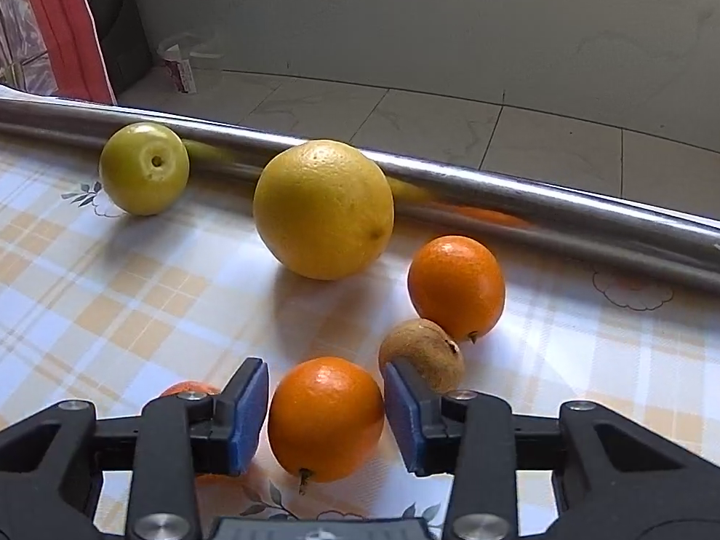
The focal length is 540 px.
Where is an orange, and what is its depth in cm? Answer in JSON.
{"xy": [455, 278], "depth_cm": 18.4}
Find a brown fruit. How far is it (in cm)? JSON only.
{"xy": [419, 340], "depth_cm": 17.0}
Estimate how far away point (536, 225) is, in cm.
21.7
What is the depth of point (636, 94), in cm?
104.3
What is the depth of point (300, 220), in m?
0.20
